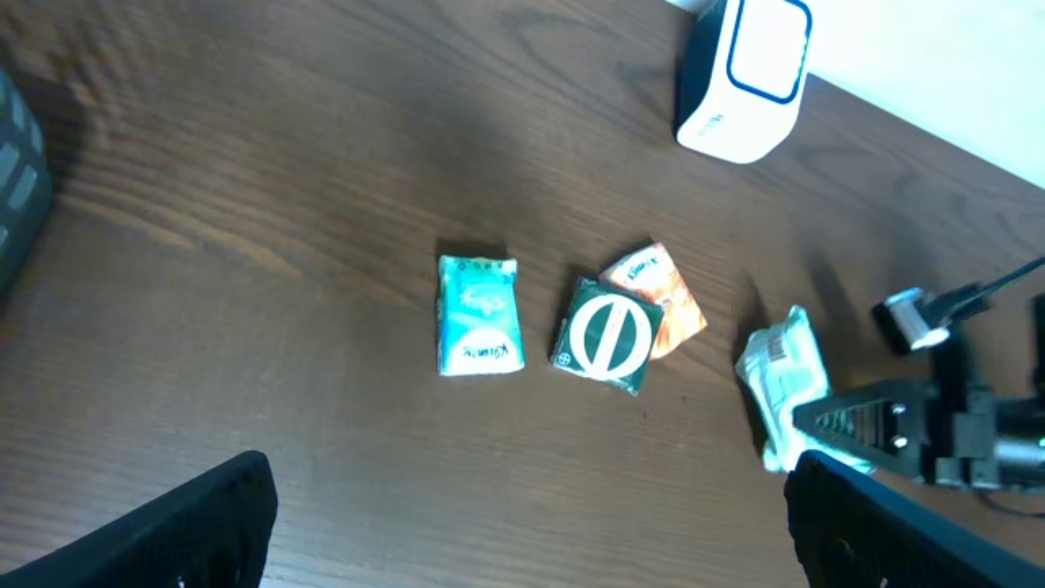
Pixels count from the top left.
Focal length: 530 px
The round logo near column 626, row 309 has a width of 5 cm.
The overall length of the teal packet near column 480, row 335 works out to 7 cm.
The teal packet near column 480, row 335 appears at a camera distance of 33 cm.
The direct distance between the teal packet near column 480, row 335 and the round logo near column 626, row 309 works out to 10 cm.
